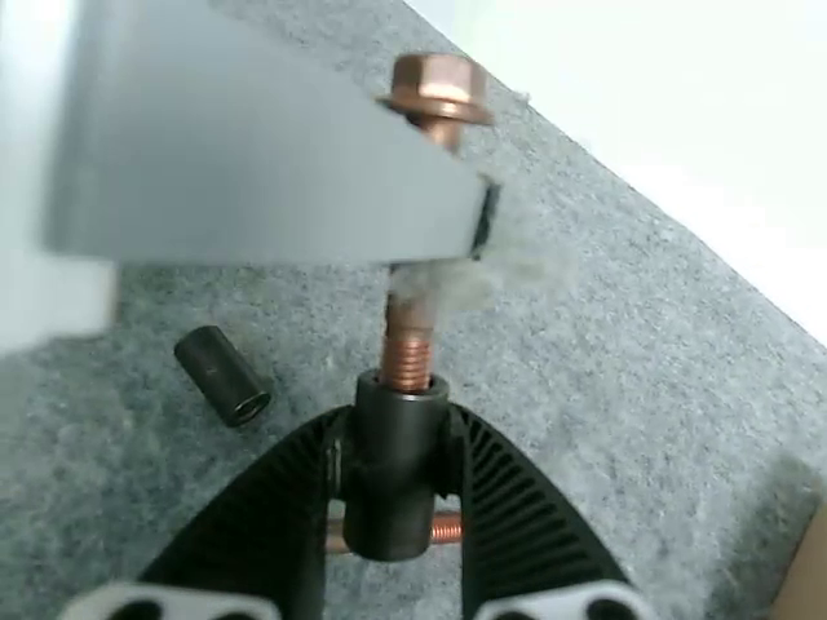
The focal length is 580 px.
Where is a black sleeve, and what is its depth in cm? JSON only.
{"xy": [392, 479], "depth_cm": 10.8}
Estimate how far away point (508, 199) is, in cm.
36.8
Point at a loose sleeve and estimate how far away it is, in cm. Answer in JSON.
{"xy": [221, 375], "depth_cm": 19.9}
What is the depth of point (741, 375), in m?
0.349
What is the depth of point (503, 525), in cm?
9.2
